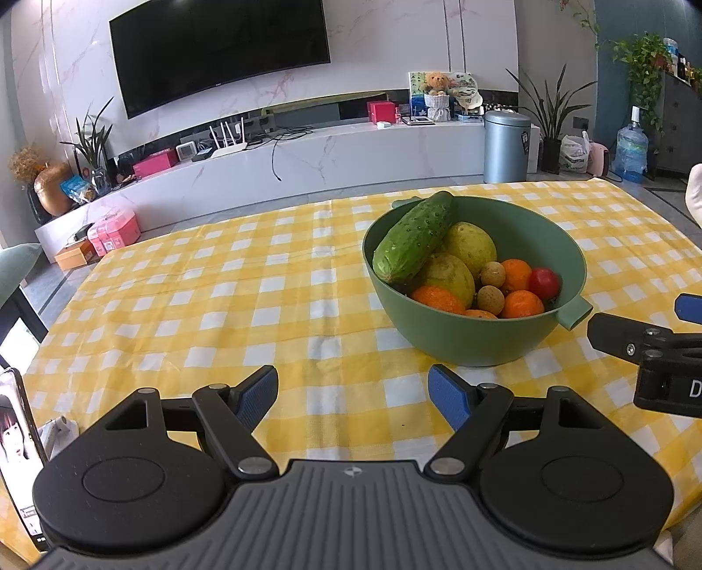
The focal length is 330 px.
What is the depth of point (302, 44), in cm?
130.5
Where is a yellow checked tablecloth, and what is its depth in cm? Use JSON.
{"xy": [220, 298], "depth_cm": 36.9}
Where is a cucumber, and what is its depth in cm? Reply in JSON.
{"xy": [415, 237], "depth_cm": 23.4}
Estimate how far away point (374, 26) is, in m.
1.34
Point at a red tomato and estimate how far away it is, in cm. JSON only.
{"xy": [544, 283], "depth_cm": 25.9}
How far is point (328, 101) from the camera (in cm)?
164.9
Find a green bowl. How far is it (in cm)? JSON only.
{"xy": [478, 342], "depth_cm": 20.5}
